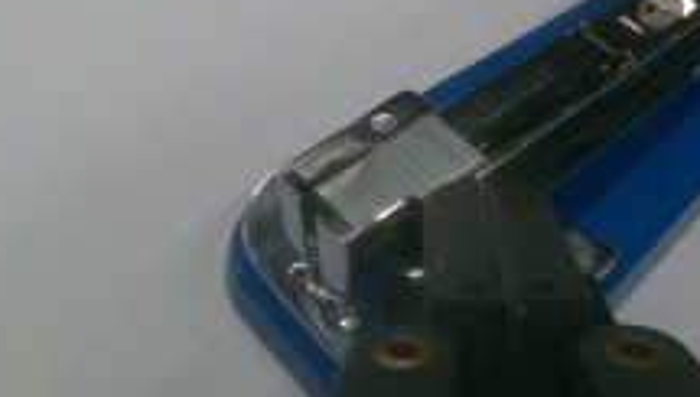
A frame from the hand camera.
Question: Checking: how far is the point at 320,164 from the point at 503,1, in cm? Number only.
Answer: 10.9

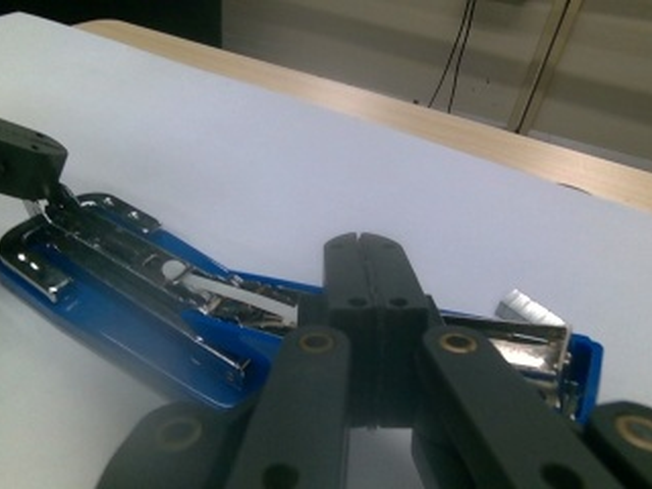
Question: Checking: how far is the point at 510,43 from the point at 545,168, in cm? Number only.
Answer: 107.3

